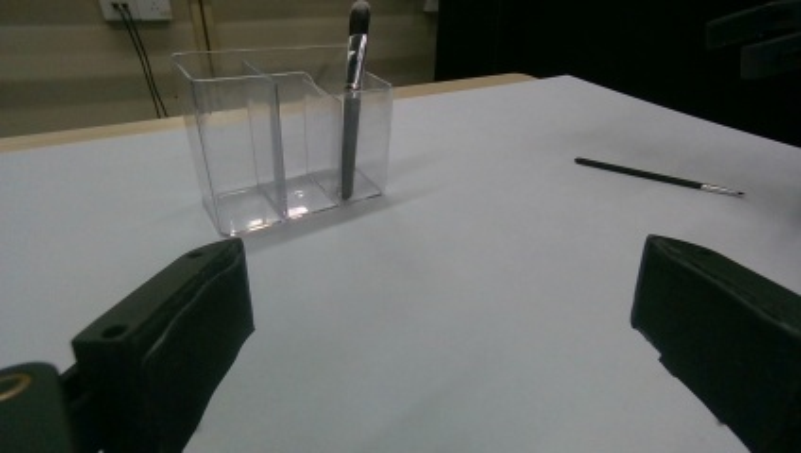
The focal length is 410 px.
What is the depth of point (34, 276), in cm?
22.3
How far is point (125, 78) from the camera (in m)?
1.200
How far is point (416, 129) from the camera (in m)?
0.445
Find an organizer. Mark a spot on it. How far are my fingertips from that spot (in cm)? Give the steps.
Where the fingertips would meet: pixel (436, 253), depth ≈ 11.4 cm
Organizer: pixel (263, 97), depth ≈ 22.9 cm
Forward = object depth − fingertip depth = 22.9 − 11.4 = 11.5 cm
Right of the fingertips ≈ -8.7 cm
Down from the fingertips ≈ -8.0 cm
Distance = √(forward² + right² + down²) = √(11.5² + (-8.7)² + (-8.0)²) = 16.5 cm
